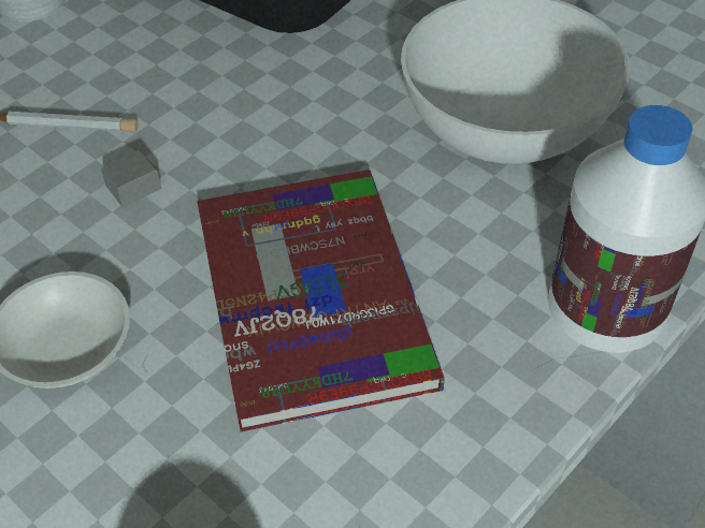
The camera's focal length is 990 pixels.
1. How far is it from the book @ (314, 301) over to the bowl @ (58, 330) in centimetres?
16cm.
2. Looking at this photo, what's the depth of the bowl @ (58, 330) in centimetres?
59cm.
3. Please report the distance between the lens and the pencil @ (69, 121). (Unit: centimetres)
71cm.
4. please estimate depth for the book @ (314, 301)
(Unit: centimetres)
59cm.
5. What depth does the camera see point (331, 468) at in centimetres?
53cm.
